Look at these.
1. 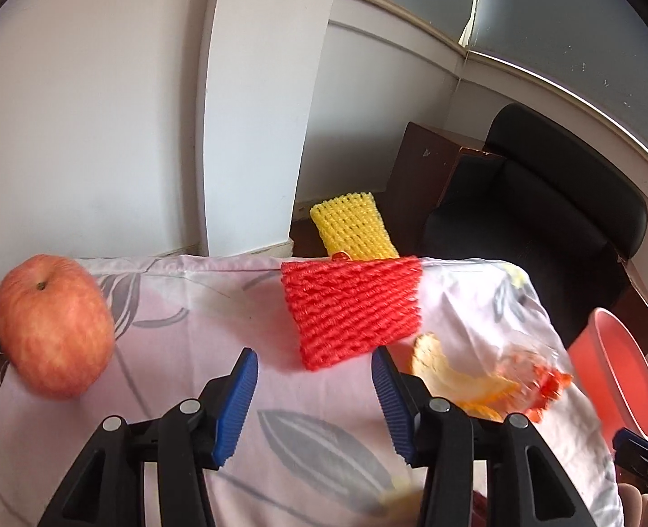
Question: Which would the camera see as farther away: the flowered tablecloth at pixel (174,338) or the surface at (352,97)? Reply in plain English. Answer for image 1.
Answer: The surface at (352,97) is farther.

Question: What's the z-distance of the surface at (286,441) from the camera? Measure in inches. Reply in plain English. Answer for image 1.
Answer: 4.9 inches, roughly.

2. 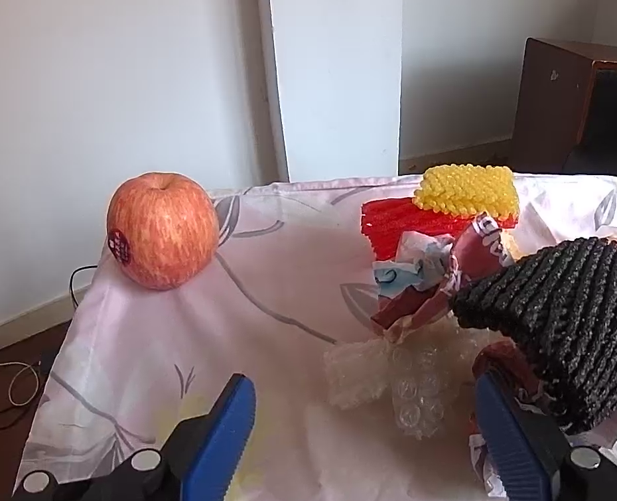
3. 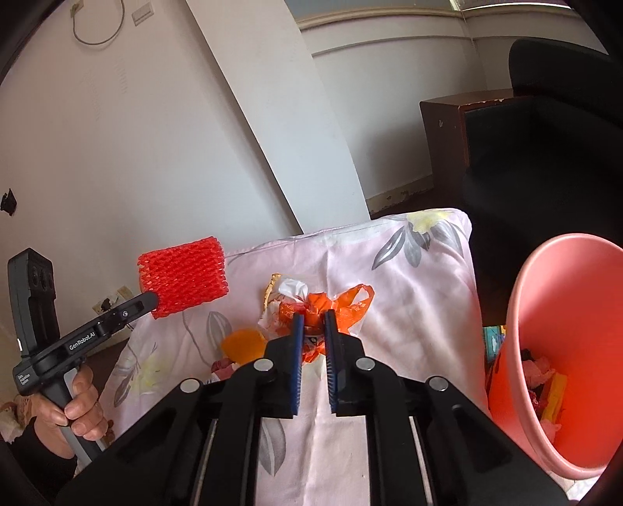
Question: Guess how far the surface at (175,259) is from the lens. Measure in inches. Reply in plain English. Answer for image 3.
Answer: Estimated at 7.8 inches.

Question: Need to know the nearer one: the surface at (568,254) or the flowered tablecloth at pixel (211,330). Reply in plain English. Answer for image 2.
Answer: The surface at (568,254) is closer to the camera.

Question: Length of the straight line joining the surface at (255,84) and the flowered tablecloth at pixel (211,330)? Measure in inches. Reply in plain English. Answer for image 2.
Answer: About 27.9 inches apart.

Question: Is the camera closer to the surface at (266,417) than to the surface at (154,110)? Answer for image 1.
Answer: Yes

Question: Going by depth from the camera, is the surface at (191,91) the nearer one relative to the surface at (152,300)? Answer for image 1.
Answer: No

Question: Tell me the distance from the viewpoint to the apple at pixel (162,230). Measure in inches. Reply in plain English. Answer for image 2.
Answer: I'd estimate 9.8 inches.

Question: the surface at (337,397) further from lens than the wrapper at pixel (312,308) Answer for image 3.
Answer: No

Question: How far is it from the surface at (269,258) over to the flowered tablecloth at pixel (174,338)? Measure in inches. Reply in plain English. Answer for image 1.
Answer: ~3.5 inches

